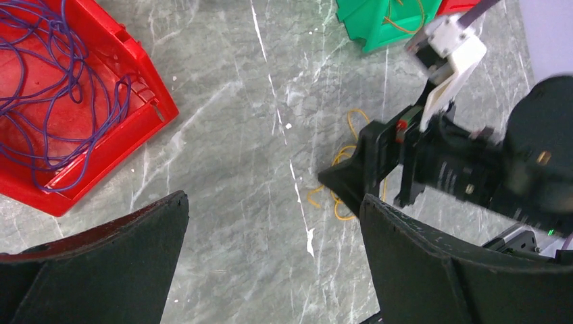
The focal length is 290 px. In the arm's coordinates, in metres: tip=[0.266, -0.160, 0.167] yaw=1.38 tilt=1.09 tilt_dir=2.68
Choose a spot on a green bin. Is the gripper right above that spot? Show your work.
Green bin: pixel (361, 13)
Spot straight below the gripper: (207, 200)
Error right in the image ≈ 0.159 m
Error up in the image ≈ 0.221 m
Image right, in the arm's axes = (cos(yaw), sin(yaw)) = (cos(1.38), sin(1.38)) = (0.190, 0.982)
Image up, in the arm's axes = (-sin(yaw), cos(yaw)) = (-0.982, 0.190)
Move = error right × image right + error up × image up = 0.159 × (0.190, 0.982) + 0.221 × (-0.982, 0.190) = (-0.187, 0.198) m
Target = tip + move = (0.266, -0.160) + (-0.187, 0.198) = (0.079, 0.038) m
Distance to move = √((-0.187)² + 0.198²) = 0.272 m
Lined up (within 0.02 m)? 0.272 ≥ 0.02, so no
